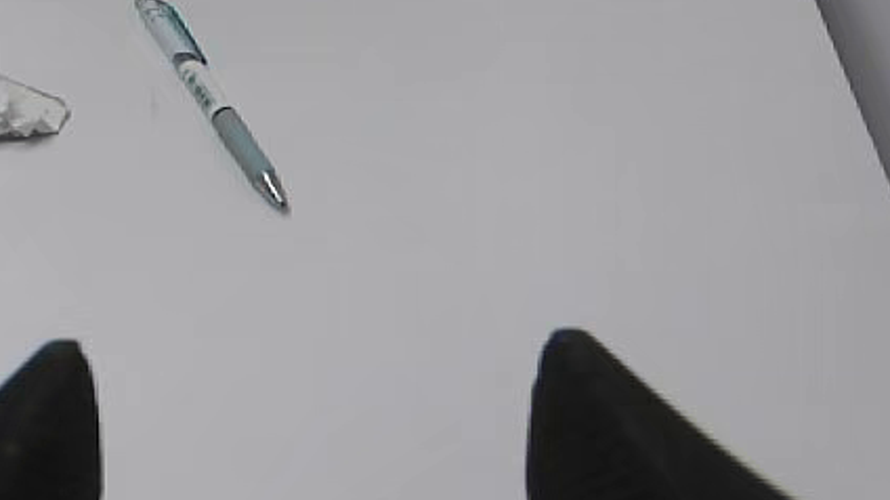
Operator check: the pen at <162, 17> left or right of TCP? Left.
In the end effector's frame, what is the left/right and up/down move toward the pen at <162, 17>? Left 6.7 cm; down 4.9 cm.
